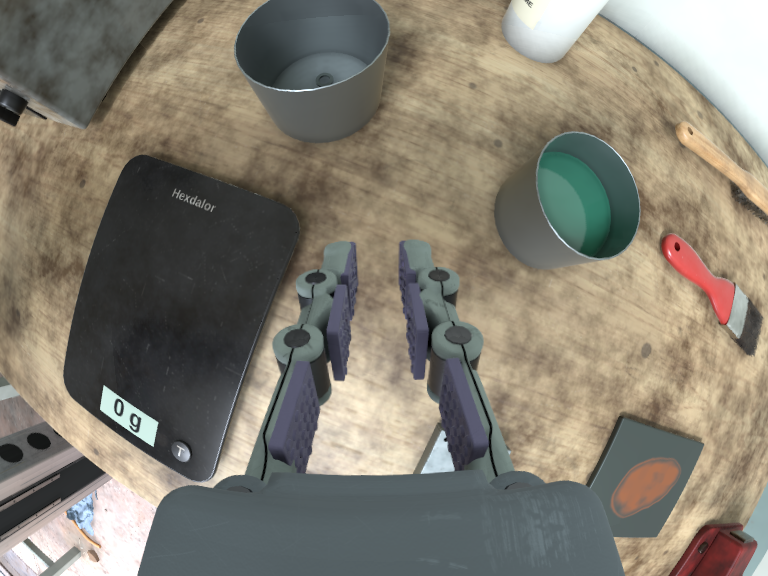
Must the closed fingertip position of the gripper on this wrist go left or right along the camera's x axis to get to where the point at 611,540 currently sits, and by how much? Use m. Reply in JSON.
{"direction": "right", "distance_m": 0.037}

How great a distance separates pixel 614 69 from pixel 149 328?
483 mm

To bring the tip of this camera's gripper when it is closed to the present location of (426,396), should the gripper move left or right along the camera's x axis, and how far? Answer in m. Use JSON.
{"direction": "right", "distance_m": 0.032}

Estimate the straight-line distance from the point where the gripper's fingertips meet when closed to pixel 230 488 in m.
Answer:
0.097

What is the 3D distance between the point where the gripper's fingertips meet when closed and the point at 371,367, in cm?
11.1

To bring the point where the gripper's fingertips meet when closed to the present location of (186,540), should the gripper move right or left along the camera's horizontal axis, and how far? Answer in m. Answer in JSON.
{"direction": "left", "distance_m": 0.027}

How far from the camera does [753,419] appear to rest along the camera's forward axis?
251mm

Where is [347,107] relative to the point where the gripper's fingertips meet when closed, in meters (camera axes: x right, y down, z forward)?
(-0.020, -0.111, 0.056)

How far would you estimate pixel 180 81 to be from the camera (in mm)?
237

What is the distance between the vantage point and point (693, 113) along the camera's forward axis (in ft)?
0.847

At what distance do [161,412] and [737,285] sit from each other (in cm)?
55.7

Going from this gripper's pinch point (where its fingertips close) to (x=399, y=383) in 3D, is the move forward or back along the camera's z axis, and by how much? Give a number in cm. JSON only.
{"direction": "forward", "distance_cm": 9.6}

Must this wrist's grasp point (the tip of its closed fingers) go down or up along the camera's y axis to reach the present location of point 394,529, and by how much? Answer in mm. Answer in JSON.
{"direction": "down", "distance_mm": 35}

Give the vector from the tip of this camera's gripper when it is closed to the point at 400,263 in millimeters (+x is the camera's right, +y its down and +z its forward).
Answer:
(9, -9, 5)

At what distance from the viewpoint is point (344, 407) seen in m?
0.234

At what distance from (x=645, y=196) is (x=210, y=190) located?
1.193 feet

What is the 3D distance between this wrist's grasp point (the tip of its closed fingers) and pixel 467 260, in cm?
11.9

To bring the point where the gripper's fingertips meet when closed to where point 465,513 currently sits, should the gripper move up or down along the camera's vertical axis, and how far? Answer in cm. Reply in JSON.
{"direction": "down", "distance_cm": 3.4}

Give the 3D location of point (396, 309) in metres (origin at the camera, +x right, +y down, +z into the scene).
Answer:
(0.009, 0.015, 0.238)

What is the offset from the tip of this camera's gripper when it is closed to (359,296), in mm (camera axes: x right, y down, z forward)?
(-14, 7, 97)
